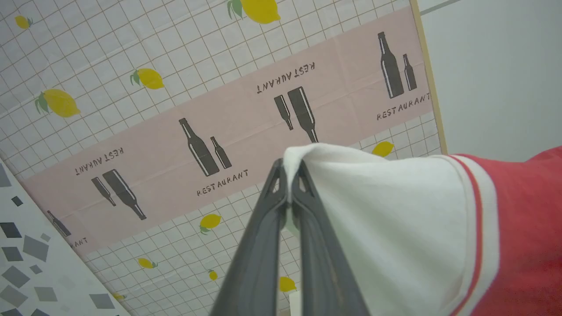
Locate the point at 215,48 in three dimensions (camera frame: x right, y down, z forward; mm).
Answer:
(-130, -203, 427)

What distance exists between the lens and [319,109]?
0.48 metres

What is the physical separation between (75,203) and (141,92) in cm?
33.2

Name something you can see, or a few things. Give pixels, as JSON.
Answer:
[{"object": "pale plain wall", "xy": [495, 75]}]

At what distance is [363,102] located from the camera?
486 mm

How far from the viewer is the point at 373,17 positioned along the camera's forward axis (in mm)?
434

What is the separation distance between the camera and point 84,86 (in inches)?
16.75

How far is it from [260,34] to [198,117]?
0.709 ft

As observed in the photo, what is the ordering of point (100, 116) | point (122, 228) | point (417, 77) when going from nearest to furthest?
point (100, 116)
point (417, 77)
point (122, 228)

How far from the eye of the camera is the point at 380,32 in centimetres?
44.3

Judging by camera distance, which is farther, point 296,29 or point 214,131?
point 214,131

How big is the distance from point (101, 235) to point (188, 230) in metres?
0.22

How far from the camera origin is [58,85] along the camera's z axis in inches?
16.60

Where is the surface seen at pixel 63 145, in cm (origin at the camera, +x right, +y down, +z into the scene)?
(-48.3, -0.9, 45.4)

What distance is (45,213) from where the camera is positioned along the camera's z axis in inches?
19.18

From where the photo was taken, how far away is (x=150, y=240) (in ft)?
1.79

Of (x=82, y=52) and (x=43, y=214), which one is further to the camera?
(x=43, y=214)

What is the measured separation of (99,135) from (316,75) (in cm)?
49.1
